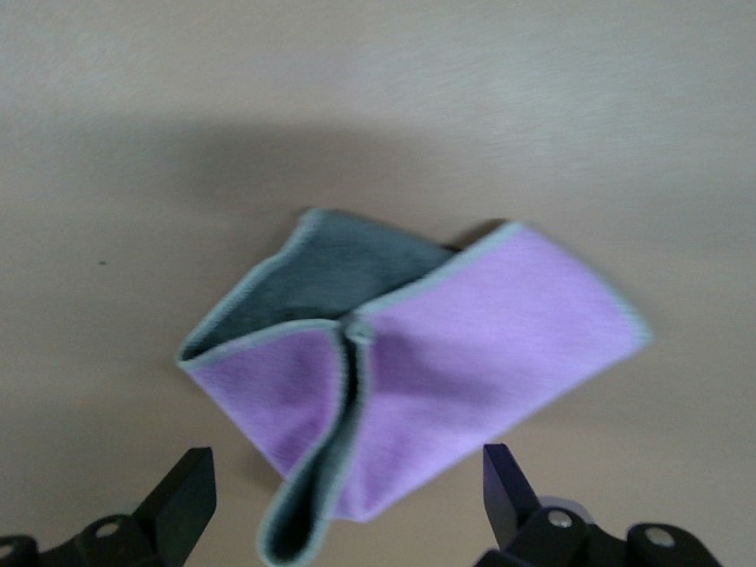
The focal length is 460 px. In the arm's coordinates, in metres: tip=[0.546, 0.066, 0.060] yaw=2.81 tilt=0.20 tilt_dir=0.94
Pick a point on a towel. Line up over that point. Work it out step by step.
Towel: pixel (373, 353)
Where the gripper would land: (361, 391)
Offset right in the image ≈ 0.005 m
Offset up in the image ≈ 0.016 m
Image right, in the arm's axes = (cos(yaw), sin(yaw)) = (cos(2.81), sin(2.81)) = (-0.946, 0.326)
Image up, in the arm's axes = (-sin(yaw), cos(yaw)) = (-0.326, -0.946)
Move = offset right × image right + offset up × image up = 0.005 × (-0.946, 0.326) + 0.016 × (-0.326, -0.946) = (-0.010, -0.014) m
Goal = tip + move = (0.546, 0.066) + (-0.010, -0.014) = (0.536, 0.052) m
Distance to move = √((-0.010)² + (-0.014)²) = 0.017 m
Already lined up (within 0.02 m)? 0.017 < 0.02, so yes
